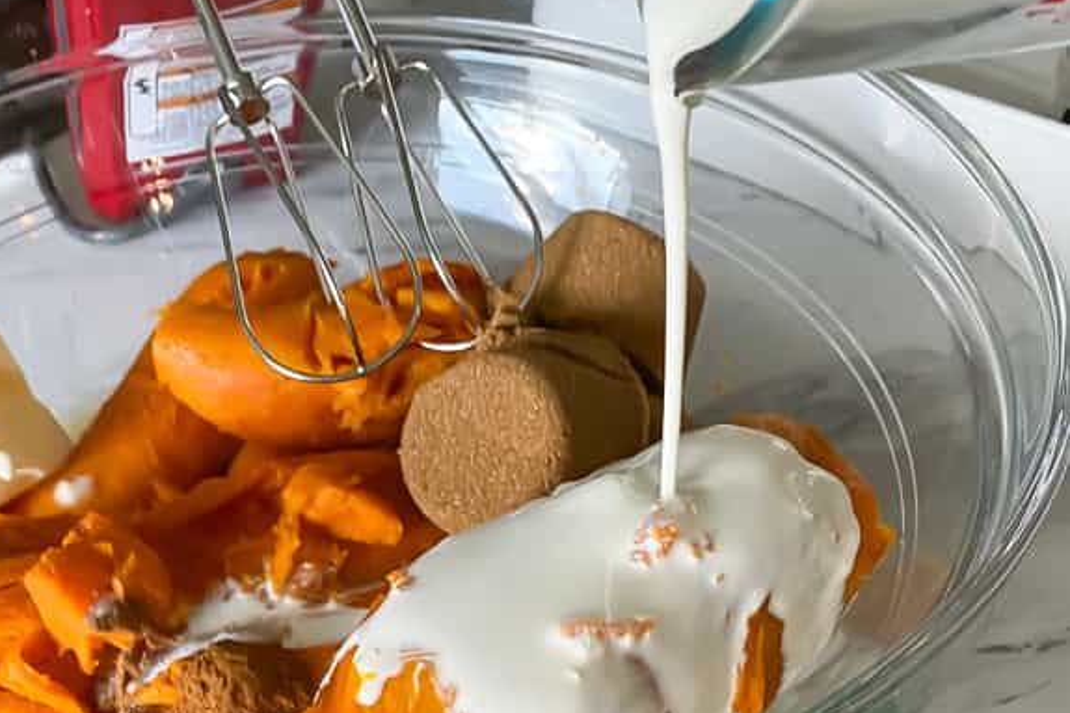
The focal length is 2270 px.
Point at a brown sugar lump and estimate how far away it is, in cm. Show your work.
Location: (520, 425)
Edge pixels: (402, 477), (635, 371)
Size in pixels = √((635 - 402)² + (477 - 371)²) = 256 px
Physical size ≈ 6.0 cm
Depth = focal length · physical size / size in pixels = 2270 · 6.0 / 256 = 53.2 cm
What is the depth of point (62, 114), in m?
0.664
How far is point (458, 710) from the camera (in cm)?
46.5
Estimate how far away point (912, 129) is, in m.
0.574
